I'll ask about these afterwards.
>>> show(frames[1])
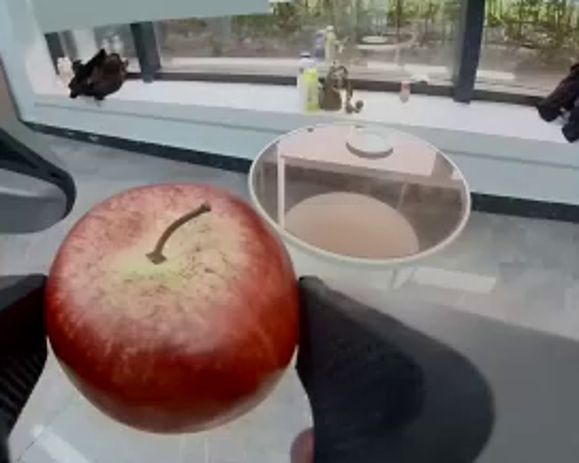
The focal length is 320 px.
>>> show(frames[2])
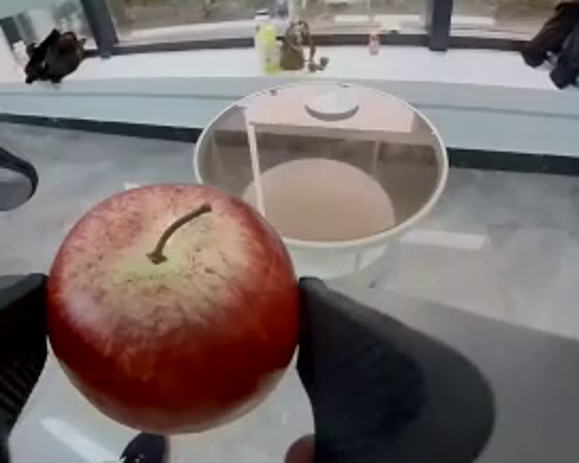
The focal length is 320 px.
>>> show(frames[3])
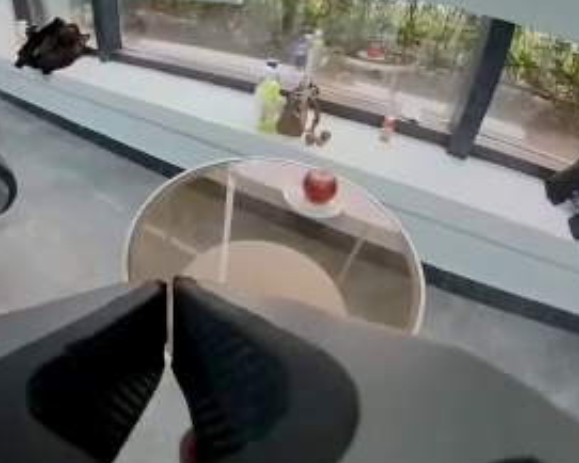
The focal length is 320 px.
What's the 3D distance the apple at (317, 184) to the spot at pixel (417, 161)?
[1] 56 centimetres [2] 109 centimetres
1

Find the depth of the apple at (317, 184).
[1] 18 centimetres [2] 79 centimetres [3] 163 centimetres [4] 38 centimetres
2

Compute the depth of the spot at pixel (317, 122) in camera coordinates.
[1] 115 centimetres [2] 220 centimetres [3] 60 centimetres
1

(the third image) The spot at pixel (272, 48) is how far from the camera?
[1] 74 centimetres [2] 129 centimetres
2

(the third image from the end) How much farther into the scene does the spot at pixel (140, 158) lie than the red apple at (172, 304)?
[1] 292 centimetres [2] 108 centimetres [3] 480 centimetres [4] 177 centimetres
4

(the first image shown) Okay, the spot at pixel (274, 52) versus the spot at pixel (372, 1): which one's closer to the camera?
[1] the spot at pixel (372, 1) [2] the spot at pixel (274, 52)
1

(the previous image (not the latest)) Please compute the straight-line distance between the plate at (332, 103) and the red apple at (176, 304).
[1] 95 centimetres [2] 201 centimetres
1

